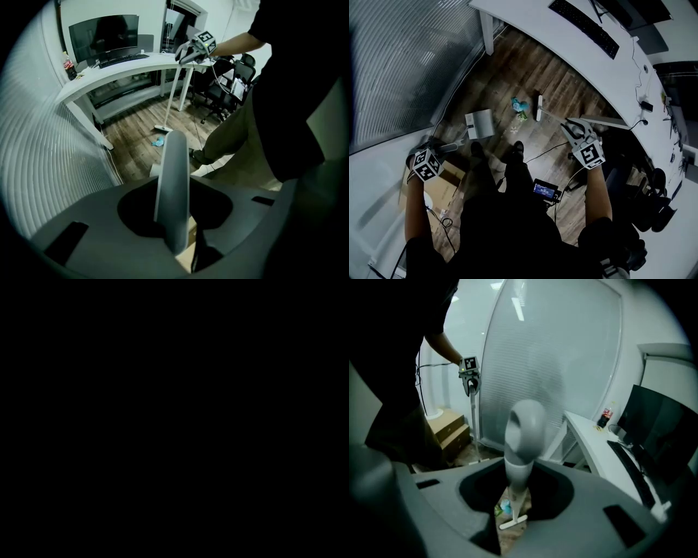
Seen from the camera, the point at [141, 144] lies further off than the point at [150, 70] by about 16.3 in.
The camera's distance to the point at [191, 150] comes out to 37.3 in.
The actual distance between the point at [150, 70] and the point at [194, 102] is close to 45.6 in.
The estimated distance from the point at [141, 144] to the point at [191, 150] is 23.7 in.
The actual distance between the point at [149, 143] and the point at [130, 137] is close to 10.0 in.
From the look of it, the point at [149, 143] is 37.3 in from the camera.
